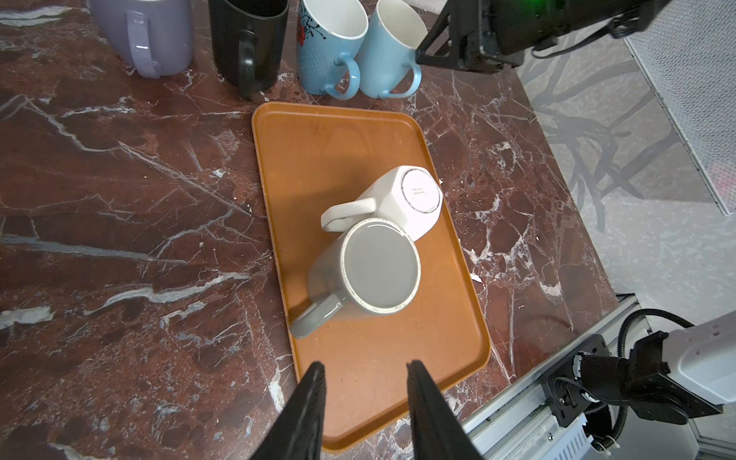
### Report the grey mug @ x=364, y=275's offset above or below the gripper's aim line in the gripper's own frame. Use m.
0.035 meters down

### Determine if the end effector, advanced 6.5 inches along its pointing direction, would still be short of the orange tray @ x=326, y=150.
yes

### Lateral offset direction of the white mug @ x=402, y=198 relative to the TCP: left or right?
right

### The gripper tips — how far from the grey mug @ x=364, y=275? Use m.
0.113 meters

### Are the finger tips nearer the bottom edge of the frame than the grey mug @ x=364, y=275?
yes

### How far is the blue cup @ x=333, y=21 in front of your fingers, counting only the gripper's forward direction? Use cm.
35.5 centimeters

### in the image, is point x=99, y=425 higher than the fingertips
no

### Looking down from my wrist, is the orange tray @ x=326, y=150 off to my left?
yes

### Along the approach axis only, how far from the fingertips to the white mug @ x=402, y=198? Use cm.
17.3 centimeters

